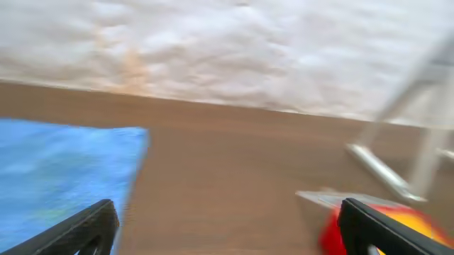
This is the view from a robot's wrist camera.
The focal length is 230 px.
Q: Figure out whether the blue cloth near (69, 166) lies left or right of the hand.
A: Left.
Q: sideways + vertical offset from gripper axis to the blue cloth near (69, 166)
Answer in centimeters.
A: Left 23.5 cm / down 12.4 cm.
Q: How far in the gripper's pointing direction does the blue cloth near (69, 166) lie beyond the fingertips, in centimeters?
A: About 18.8 cm.
